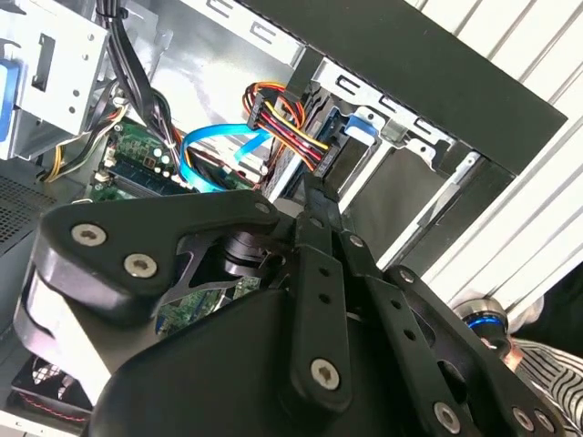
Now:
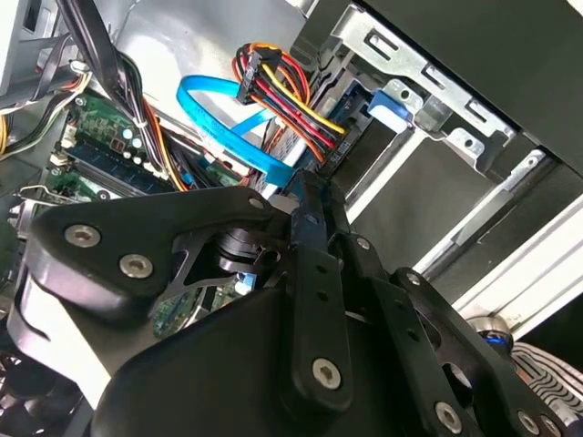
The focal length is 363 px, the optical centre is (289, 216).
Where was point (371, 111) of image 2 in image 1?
[347, 131]
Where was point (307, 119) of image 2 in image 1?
[300, 140]
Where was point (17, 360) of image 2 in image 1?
hidden
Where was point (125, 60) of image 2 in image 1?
[157, 95]
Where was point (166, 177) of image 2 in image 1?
[191, 186]
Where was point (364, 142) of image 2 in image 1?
[345, 154]
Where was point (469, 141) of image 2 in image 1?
[423, 148]
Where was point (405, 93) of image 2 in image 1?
[371, 115]
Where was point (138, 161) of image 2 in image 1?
[167, 174]
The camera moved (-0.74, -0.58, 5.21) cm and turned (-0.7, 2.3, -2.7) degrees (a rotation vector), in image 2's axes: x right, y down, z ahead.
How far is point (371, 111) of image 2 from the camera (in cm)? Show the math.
Same point in image 1: (347, 131)
Lens distortion: small
Corrected for the turn = (347, 131) rotated by (0.7, -2.3, 2.7) degrees = (336, 129)
Disparity in x = 336 - 371 = -35 px
Pixels from centre = 336 - 289 = 47 px
Depth = (focal length * move right - pixels from centre * move ahead) / disparity = (363 * (-0.74) - 47 * 5.21) / (-35) = (-268.62 - 244.87) / (-35) = -513.49 / (-35) = 14.7 cm
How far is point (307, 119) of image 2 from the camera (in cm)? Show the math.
Same point in image 1: (300, 140)
Lens distortion: small
Corrected for the turn = (300, 140) rotated by (0.7, -2.3, 2.7) degrees = (289, 136)
Disparity in x = 289 - 307 = -18 px
Pixels from centre = 289 - 289 = 0 px
Depth = (focal length * move right - pixels from centre * move ahead) / disparity = (363 * (-0.74) - 0 * 5.21) / (-18) = (-268.62 - 0) / (-18) = -268.62 / (-18) = 14.9 cm
